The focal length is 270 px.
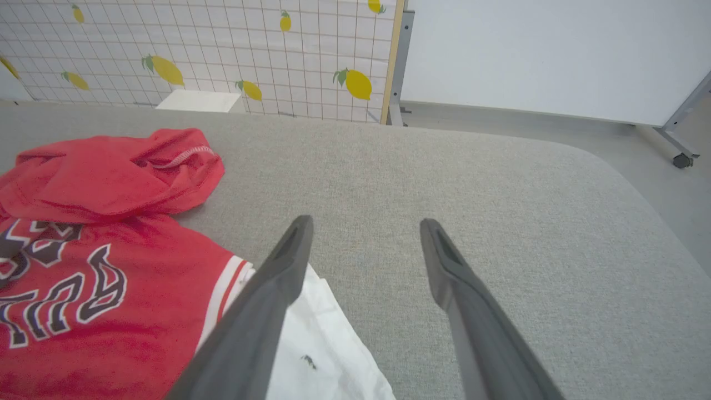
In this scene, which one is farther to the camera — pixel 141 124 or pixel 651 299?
pixel 141 124

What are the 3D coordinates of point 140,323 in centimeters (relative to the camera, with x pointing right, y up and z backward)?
(-14.6, -8.3, -17.9)

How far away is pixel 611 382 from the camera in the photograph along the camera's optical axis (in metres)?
0.187

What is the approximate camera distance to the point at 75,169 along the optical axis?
21.0cm

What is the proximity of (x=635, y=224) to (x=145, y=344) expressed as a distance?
18.69 inches

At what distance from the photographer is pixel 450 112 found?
42.05 inches

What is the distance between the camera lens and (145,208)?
22.3cm

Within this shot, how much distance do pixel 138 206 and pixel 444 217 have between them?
27.1 cm

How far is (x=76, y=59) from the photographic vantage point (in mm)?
788

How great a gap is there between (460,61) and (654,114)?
32.51 inches

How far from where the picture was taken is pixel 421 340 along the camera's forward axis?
19.5 cm

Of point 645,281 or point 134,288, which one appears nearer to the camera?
point 134,288

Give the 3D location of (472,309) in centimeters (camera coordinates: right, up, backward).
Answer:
(3.1, -2.9, -7.3)

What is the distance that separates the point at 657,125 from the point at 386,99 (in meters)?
1.138

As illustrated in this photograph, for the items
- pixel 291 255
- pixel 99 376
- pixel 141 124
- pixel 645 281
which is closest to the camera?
pixel 291 255

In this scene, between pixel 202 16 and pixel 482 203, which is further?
pixel 202 16

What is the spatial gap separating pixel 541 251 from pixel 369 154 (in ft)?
0.683

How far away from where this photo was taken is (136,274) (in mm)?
200

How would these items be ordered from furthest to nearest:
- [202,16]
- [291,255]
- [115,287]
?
1. [202,16]
2. [115,287]
3. [291,255]

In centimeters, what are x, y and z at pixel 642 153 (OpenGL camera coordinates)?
(111.2, 18.4, -102.7)

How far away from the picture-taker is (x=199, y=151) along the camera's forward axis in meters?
0.274

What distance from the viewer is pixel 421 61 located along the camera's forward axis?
0.935 m

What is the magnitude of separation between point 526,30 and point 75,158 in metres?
1.115
